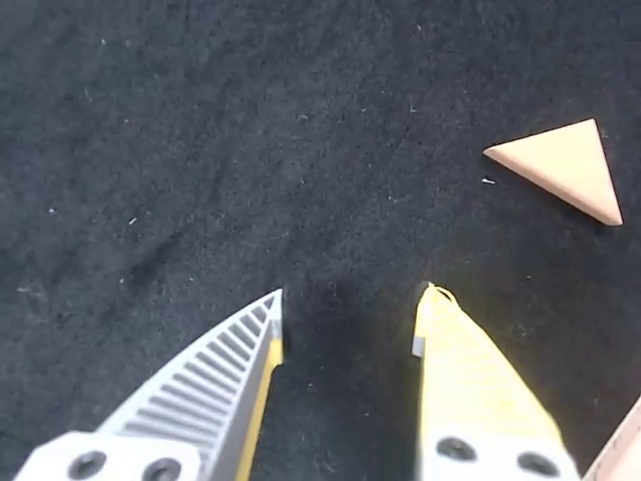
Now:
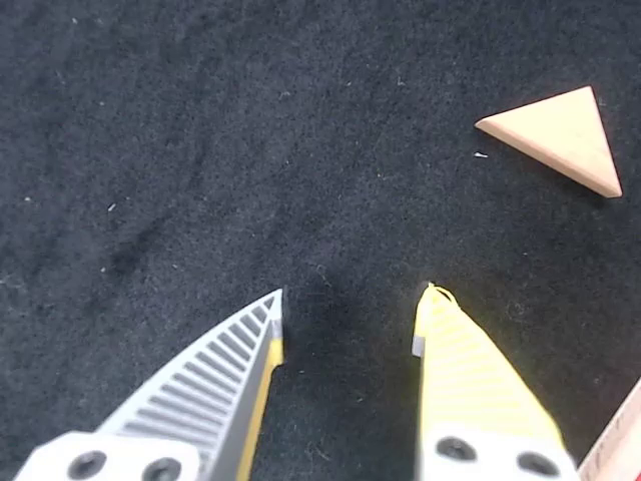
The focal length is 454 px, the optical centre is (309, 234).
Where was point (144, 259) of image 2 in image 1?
[162, 271]
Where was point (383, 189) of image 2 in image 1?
[393, 211]
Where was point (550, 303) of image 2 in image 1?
[552, 325]
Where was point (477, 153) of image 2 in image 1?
[484, 179]
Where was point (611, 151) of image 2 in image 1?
[612, 181]
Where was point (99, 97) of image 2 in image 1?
[124, 115]
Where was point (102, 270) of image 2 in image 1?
[121, 281]
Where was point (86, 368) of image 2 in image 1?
[102, 375]
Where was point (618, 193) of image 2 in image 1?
[619, 222]
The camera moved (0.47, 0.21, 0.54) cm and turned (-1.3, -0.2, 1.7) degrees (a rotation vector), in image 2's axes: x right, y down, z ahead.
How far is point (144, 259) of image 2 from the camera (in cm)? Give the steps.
Same point in image 1: (162, 271)
Lens distortion: small
Without the rotation = (162, 271) rotated by (1.3, 0.2, -1.7) degrees = (165, 265)
Parallax in x = 165 - 144 = 21 px
Pixels from centre = 165 - 309 = -144 px
Depth = (focal length * move right - pixels from centre * move ahead) / parallax = (454 * 0.47 - (-144) * 0.54) / 21 = (213.38 - (-77.76)) / 21 = 291.14 / 21 = 13.9 cm
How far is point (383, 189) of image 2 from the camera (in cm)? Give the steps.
Same point in image 1: (393, 211)
Lens distortion: small
Without the rotation = (393, 211) rotated by (1.3, 0.2, -1.7) degrees = (394, 198)
Parallax in x = 394 - 383 = 11 px
Pixels from centre = 394 - 309 = 85 px
Depth = (focal length * move right - pixels from centre * move ahead) / parallax = (454 * 0.47 - 85 * 0.54) / 11 = (213.38 - 45.9) / 11 = 167.48 / 11 = 15.2 cm
